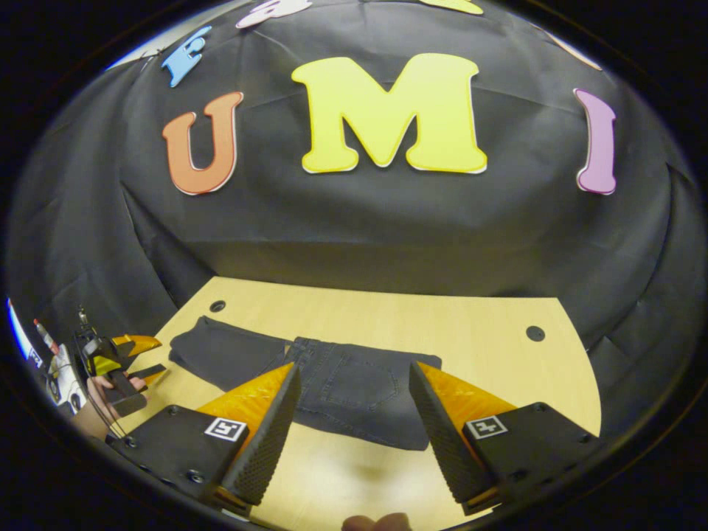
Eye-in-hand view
What distance separates the wooden table at (x=470, y=332) from the camera (centimetres)? Digits only.
Answer:
46.8
For this image, determine the depth of pixel (x=421, y=172). Report lengths in centimetres. Digits only.
Answer:
39.6
Of pixel (x=335, y=94) and pixel (x=429, y=304), which sits deeper in the scene?
Answer:
pixel (x=429, y=304)
With pixel (x=478, y=214) as zero, what's the depth of pixel (x=189, y=186) (centimetres)? Digits only.
Answer:
7.3
Pixel (x=472, y=152) closer than pixel (x=262, y=243)? True or false?
Answer:
true
how far is it pixel (x=421, y=172) to the wooden table at (x=470, y=332)
Report lengths in centimetres. Digits only.
Answer:
39.6
